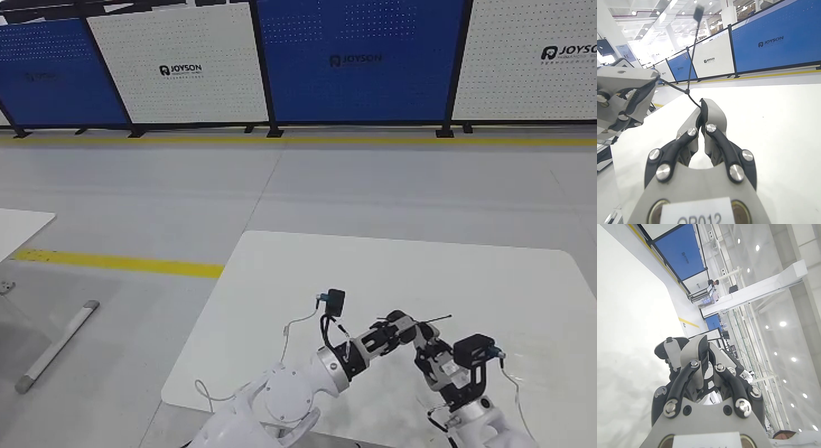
Q: How far back from the lens is the table at (778, 127) (cm)?
A: 24.4 centimeters
Q: Quick one: depth of pixel (597, 168) (cm)?
A: 128.2 centimeters
Q: What is the depth value of pixel (816, 63) (cm)?
A: 132.5 centimeters
Q: Pixel (748, 213) is how far from the camera (cm)?
A: 4.9 centimeters
Q: Say how far pixel (748, 213) is from the table at (778, 127). In cm, please.
A: 25.1 centimeters
Q: From the camera's point of view, which is nearer: pixel (638, 158) or pixel (653, 129)?
A: pixel (638, 158)
Q: How far does pixel (809, 87) lie from the point of view of this shot (cm)?
A: 32.3 centimeters
Q: What depth would a depth sensor at the camera report for pixel (656, 9) (cm)?
A: 355.7 centimeters
